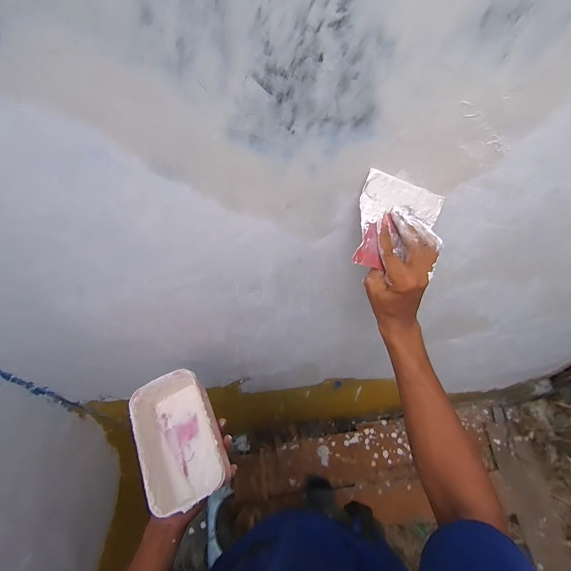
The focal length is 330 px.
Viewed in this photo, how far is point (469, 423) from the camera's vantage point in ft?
5.214

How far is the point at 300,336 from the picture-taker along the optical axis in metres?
0.721

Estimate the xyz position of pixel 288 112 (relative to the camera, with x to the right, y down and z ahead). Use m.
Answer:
(0.003, -0.160, 0.304)

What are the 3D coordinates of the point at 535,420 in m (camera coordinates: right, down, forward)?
(1.157, 0.624, 1.525)

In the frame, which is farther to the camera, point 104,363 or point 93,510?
point 93,510

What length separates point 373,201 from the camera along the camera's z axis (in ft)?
1.253

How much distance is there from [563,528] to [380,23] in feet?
6.294

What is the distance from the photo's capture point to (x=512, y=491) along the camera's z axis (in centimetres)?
141.4

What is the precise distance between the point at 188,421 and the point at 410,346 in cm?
38.6

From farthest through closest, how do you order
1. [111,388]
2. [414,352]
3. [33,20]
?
[111,388], [414,352], [33,20]

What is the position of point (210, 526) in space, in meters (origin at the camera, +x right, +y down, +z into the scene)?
(-0.293, 0.948, 1.294)

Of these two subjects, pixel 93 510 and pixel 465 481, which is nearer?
pixel 465 481

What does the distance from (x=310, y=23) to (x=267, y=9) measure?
0.033 m

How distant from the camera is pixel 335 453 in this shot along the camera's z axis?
1.415m

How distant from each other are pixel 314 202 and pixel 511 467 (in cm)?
168.6

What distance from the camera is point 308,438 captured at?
4.727 ft

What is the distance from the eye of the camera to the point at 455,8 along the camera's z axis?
0.253 metres

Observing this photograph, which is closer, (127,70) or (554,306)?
(127,70)

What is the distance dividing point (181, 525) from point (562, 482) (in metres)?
1.685

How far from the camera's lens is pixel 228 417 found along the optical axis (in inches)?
44.09

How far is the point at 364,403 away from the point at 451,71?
1.297 meters

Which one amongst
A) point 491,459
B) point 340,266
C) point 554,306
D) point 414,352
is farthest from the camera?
point 491,459

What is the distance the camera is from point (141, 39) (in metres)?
0.242
